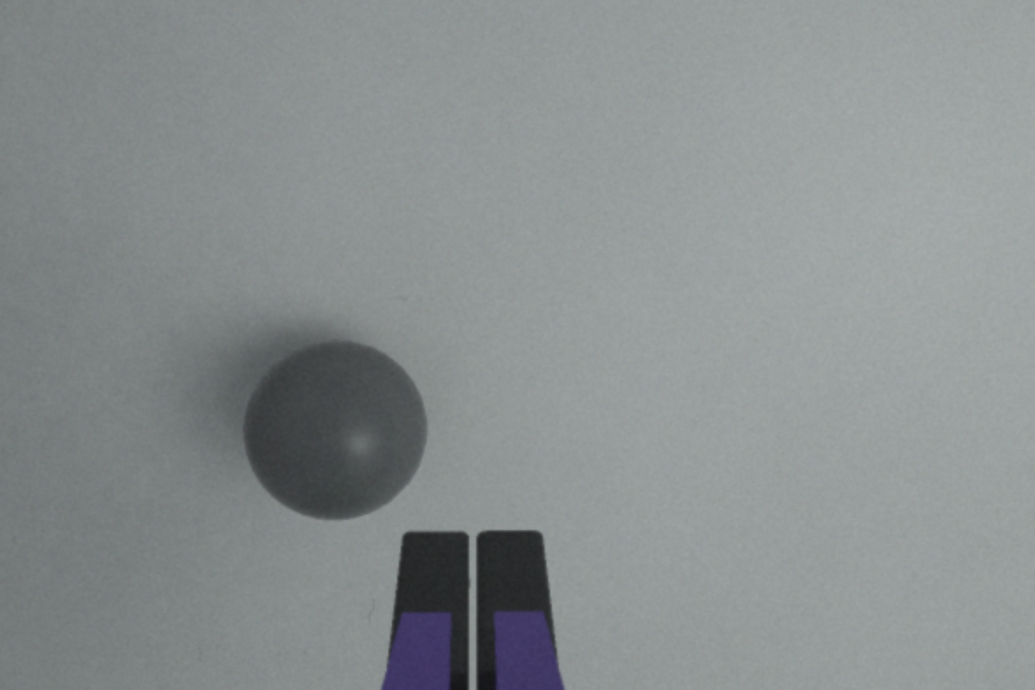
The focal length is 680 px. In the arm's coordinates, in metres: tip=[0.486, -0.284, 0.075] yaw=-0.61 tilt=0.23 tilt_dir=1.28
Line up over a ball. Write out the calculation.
Ball: pixel (334, 431)
Where the gripper would land: (495, 373)
Offset right in the image ≈ -0.032 m
Offset up in the image ≈ 0.001 m
Image right, in the arm's axes = (cos(yaw), sin(yaw)) = (cos(-0.61), sin(-0.61)) = (0.820, -0.573)
Image up, in the arm's axes = (-sin(yaw), cos(yaw)) = (0.573, 0.820)
Move = offset right × image right + offset up × image up = -0.032 × (0.820, -0.573) + 0.001 × (0.573, 0.820) = (-0.026, 0.019) m
New position = tip + move = (0.486, -0.284) + (-0.026, 0.019) = (0.460, -0.265) m
Length of the move = √((-0.026)² + 0.019²) = 0.032 m
Lined up before the move (within 0.02 m)? 0.032 ≥ 0.02, so no
